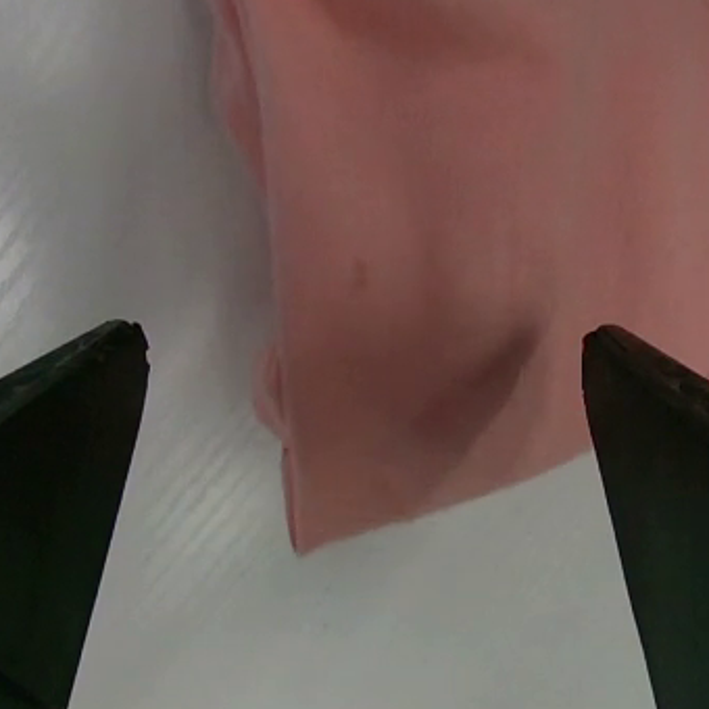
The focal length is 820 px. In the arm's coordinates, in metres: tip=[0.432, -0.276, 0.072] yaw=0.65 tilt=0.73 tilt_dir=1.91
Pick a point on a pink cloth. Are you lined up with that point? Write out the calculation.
Pink cloth: pixel (614, 23)
Where the gripper would land if lowered vertically: (362, 329)
Offset right in the image ~ 0.054 m
Offset up in the image ~ 0.056 m
Image right, in the arm's axes = (cos(yaw), sin(yaw)) = (cos(0.65), sin(0.65)) = (0.796, 0.605)
Image up, in the arm's axes = (-sin(yaw), cos(yaw)) = (-0.605, 0.796)
Move = offset right * image right + offset up * image up = 0.054 * (0.796, 0.605) + 0.056 * (-0.605, 0.796) = (0.009, 0.077) m
Goal = tip + move = (0.432, -0.276) + (0.009, 0.077) = (0.441, -0.199) m
Distance to move = sqrt(0.009**2 + 0.077**2) = 0.078 m
Lined up (within 0.02 m)? 0.078 >= 0.02, so no
